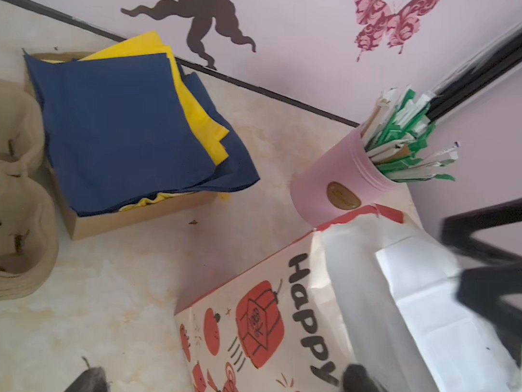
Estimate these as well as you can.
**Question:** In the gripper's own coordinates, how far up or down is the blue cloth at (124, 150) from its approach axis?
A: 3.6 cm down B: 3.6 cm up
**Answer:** A

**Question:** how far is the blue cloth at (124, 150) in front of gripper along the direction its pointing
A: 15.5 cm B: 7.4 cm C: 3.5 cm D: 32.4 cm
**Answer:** D

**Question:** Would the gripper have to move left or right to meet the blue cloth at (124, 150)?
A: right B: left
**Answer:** B

